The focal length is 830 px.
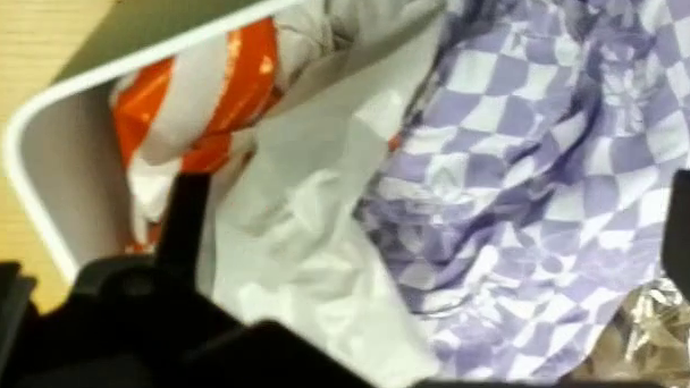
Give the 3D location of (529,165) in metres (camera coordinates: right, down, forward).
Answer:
(0.071, -0.012, 0.326)

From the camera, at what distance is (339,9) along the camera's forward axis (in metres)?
0.337

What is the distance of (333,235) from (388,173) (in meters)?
0.038

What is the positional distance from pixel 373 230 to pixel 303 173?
0.161 feet

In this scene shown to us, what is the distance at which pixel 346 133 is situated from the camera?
0.292 metres

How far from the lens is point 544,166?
32.9cm

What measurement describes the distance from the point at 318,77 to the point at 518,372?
5.84 inches

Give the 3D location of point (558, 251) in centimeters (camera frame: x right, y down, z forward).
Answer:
(8.1, 2.1, 32.8)

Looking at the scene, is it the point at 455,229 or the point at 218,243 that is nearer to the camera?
the point at 218,243

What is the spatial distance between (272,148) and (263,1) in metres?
0.055

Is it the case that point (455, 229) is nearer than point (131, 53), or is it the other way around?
point (131, 53)

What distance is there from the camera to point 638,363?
386mm

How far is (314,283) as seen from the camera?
29.2 centimetres

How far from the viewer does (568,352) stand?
366 millimetres

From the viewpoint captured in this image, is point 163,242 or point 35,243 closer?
point 163,242

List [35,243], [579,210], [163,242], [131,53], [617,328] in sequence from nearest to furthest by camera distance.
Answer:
[163,242], [131,53], [579,210], [617,328], [35,243]

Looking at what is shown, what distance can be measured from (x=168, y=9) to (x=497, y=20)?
0.134 m

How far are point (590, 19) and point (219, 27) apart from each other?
161 mm

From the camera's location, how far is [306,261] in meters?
0.292

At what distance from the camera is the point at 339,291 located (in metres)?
0.291

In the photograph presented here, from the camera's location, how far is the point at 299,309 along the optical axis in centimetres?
29.4

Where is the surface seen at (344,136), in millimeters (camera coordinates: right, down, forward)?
(0, -20, 293)

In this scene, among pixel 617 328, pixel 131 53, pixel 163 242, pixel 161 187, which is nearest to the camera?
pixel 163 242
